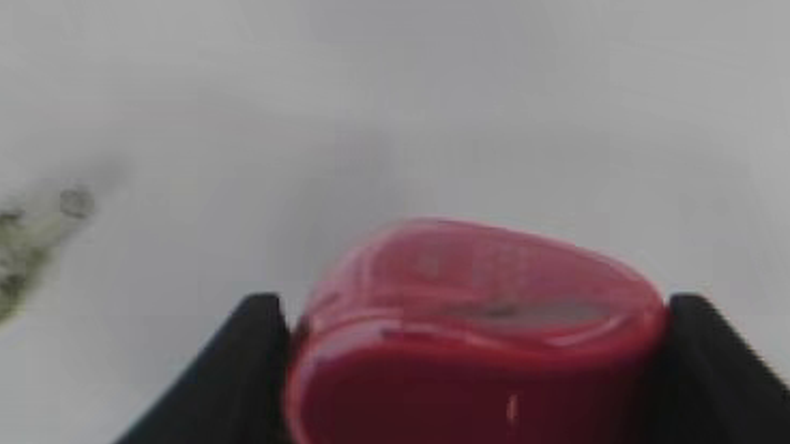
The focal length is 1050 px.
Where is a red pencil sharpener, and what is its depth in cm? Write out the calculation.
Location: (469, 363)
Edge pixels: (298, 336), (640, 398)
Apparent size = √((640 − 298)² + (398 − 336)²) = 348 px
Physical size ≈ 3.5 cm
Distance = focal length × physical size ÷ apparent size = 1050 × 3.5 ÷ 348 = 10.6 cm
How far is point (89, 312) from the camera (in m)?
0.18
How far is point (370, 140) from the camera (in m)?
0.18
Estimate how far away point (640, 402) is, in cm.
10.9
